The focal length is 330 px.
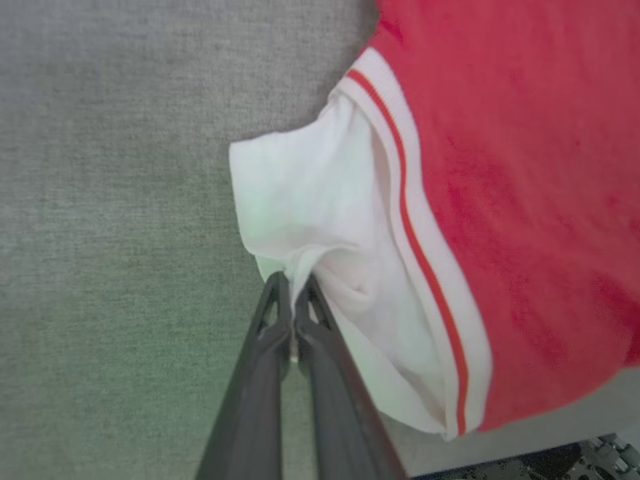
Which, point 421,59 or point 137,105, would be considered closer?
point 137,105

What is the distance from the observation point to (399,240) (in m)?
0.134

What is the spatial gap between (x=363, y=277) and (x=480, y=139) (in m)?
0.080

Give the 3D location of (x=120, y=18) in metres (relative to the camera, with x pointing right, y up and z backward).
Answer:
(-0.069, 0.077, -0.104)

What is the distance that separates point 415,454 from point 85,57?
8.22 inches

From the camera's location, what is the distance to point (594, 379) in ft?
0.534

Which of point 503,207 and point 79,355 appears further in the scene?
point 503,207

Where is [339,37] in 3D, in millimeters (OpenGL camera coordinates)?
(8, 78, -124)

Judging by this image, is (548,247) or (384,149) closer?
(384,149)

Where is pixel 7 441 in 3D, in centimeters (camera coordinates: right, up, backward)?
(-11.0, -7.2, -10.3)

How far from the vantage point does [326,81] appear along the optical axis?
0.123 metres

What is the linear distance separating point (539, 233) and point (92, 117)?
0.621 ft

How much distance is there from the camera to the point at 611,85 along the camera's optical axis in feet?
0.544

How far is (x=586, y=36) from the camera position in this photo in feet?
0.520

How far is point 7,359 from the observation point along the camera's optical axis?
100 mm

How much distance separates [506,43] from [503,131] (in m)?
0.039

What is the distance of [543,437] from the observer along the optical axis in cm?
18.2

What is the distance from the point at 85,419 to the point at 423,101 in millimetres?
175

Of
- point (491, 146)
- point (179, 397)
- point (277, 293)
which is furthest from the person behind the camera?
point (491, 146)

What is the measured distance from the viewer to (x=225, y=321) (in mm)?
119

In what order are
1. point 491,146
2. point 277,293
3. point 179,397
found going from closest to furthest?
point 277,293
point 179,397
point 491,146

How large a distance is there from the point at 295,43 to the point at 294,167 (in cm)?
4.7

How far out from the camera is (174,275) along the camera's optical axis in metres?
0.113
